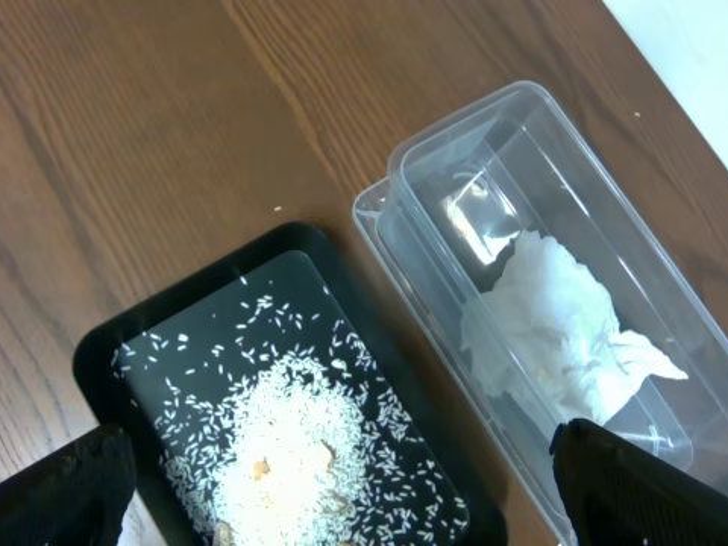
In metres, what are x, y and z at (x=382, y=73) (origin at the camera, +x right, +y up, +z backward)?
(0.017, 0.182, -0.449)

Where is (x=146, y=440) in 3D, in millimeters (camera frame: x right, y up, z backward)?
(-152, -117, -335)

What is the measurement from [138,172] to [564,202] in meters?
0.33

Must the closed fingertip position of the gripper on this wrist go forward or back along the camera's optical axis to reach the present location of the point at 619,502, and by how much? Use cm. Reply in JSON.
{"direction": "back", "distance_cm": 2.3}

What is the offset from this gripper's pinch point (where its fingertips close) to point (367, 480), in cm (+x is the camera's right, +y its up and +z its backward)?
(0.8, -11.8, -26.6)

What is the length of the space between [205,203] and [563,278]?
0.29 metres

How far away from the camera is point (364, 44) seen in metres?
0.45

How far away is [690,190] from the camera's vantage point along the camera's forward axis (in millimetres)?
490

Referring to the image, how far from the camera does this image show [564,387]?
0.37m

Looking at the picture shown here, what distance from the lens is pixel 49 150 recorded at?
0.37 metres

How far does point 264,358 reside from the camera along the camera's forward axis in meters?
0.36

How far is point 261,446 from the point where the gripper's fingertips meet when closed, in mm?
279

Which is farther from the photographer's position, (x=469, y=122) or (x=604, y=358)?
(x=604, y=358)

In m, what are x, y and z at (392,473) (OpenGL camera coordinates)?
(0.020, -0.149, -0.366)

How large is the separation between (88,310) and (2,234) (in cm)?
8.6

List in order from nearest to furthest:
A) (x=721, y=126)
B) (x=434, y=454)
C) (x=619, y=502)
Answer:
(x=619, y=502), (x=434, y=454), (x=721, y=126)

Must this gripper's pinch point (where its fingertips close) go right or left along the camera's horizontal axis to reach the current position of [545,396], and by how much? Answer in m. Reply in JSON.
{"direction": "right", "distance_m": 0.123}

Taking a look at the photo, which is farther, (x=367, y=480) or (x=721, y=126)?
(x=721, y=126)

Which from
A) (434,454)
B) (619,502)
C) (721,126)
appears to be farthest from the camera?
(721,126)

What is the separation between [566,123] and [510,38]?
7.13 inches

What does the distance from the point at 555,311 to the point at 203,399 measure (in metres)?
0.27

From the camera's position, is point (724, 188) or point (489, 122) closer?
point (489, 122)

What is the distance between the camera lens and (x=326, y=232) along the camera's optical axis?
40.0cm

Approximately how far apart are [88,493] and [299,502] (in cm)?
29.4

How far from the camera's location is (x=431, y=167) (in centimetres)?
38.7

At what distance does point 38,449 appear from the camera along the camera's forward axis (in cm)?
32.2

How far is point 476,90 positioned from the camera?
1.528 feet
